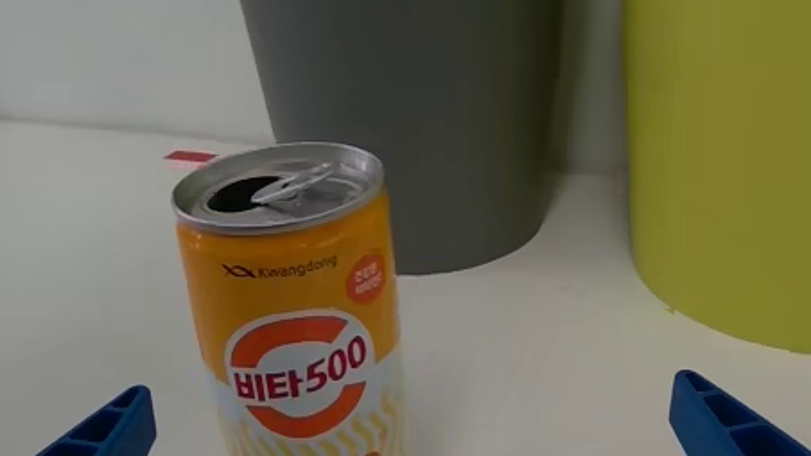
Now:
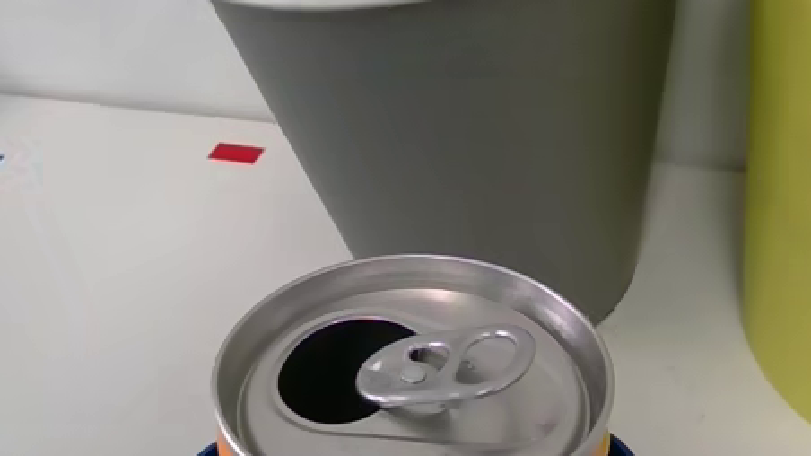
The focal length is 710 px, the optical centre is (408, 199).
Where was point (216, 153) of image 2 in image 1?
[171, 156]
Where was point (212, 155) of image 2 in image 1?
[168, 157]
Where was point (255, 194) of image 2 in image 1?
hidden
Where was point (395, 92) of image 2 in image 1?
out of view
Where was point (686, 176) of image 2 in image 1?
[590, 180]
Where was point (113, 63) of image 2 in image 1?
[95, 83]
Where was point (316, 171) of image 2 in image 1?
[264, 41]
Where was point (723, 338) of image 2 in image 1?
[612, 266]
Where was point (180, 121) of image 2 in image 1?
[144, 138]
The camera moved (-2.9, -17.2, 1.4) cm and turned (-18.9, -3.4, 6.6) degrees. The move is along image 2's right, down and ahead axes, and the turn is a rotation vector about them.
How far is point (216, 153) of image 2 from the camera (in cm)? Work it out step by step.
Same point in image 1: (171, 156)
Lens distortion: small
Without the rotation = (171, 156) rotated by (18.9, 3.4, -6.6) degrees = (185, -62)
Disparity in y = -62 - 153 = -215 px
Pixels from centre = -62 - 199 = -261 px
Depth = (focal length · move down - pixels from centre · move ahead) / disparity = (710 · (-17.2) - (-261) · 1.4) / (-215) = (-12212 - (-365.4)) / (-215) = -11846.6 / (-215) = 55.1 cm
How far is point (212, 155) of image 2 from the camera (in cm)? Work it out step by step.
Same point in image 1: (168, 157)
Lens distortion: small
Without the rotation = (168, 157) rotated by (18.9, 3.4, -6.6) degrees = (182, -60)
Disparity in y = -60 - 155 = -215 px
Pixels from centre = -60 - 199 = -259 px
Depth = (focal length · move down - pixels from centre · move ahead) / disparity = (710 · (-17.2) - (-259) · 1.4) / (-215) = (-12212 - (-362.6)) / (-215) = -11849.4 / (-215) = 55.1 cm
